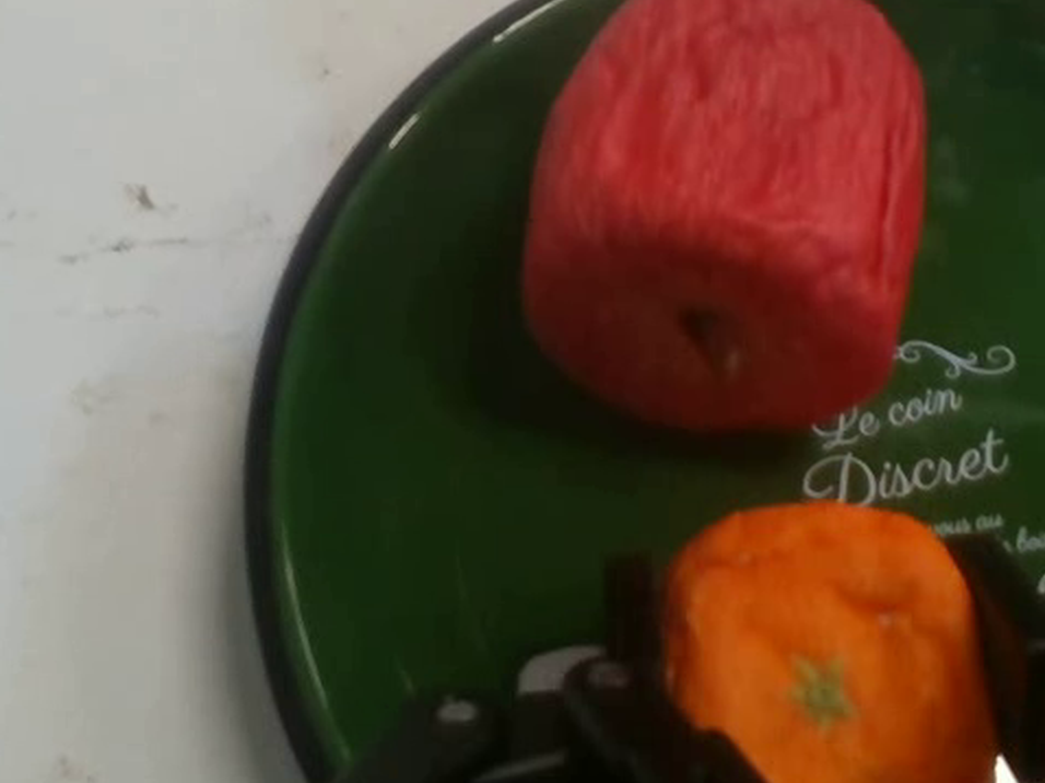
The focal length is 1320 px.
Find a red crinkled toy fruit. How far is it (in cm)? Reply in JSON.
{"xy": [726, 195], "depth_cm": 19.8}
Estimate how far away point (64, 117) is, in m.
0.277
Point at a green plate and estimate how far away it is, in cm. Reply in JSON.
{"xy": [444, 497], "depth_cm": 23.9}
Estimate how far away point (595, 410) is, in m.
0.250
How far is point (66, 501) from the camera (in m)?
0.242
